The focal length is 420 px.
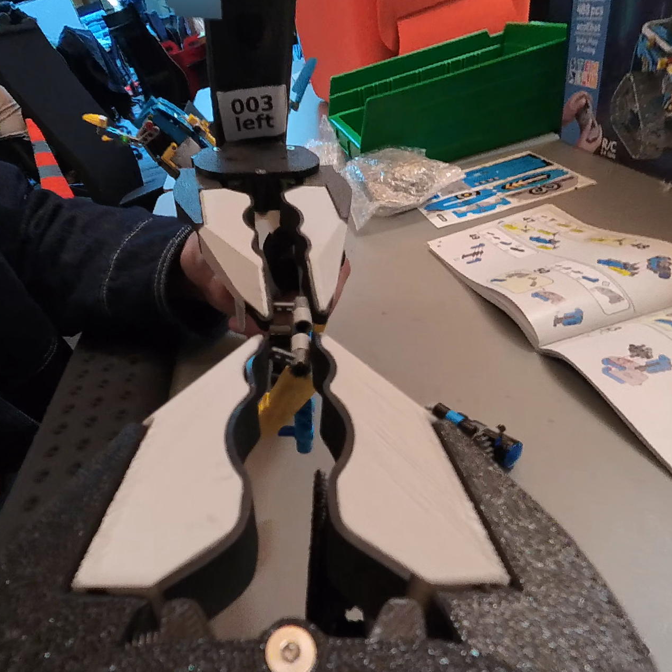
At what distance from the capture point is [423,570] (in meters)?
0.06

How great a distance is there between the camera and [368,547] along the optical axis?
0.214ft

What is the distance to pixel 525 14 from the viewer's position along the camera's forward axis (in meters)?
0.78

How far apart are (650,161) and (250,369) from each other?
0.52m

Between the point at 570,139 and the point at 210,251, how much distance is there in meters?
0.55

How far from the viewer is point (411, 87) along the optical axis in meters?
0.54

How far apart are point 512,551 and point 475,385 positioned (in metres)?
0.23

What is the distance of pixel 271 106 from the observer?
25.9 centimetres

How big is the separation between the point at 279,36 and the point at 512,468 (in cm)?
25.8

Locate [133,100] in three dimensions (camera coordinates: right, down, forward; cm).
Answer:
(-161.7, -182.2, 342.7)

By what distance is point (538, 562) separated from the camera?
65 mm

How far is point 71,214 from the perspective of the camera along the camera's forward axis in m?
0.39

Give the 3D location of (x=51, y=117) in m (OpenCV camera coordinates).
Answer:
(-0.717, -0.539, 1.063)

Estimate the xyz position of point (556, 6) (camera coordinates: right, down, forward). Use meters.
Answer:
(0.419, -0.630, 0.952)

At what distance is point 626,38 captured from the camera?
457 millimetres

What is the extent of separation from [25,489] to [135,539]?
263 millimetres

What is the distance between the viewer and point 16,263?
38.0cm

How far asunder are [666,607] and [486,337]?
0.19 m
